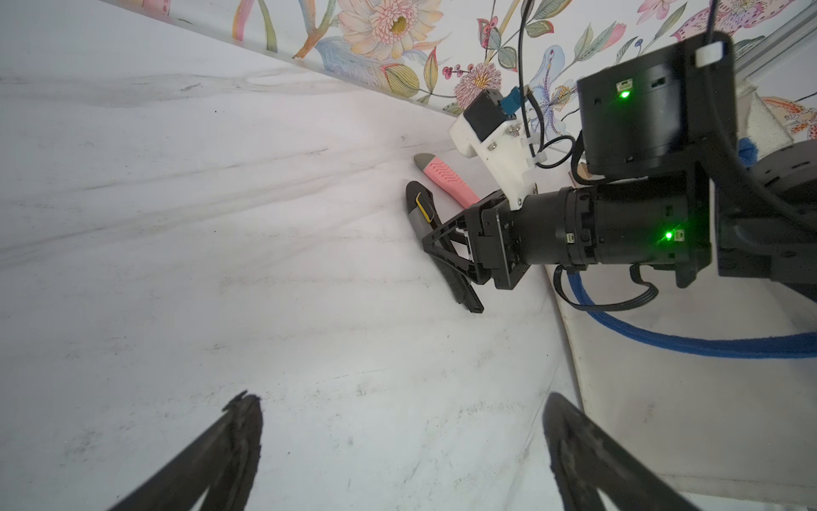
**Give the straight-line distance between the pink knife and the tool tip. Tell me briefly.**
Estimated at 0.312 m.

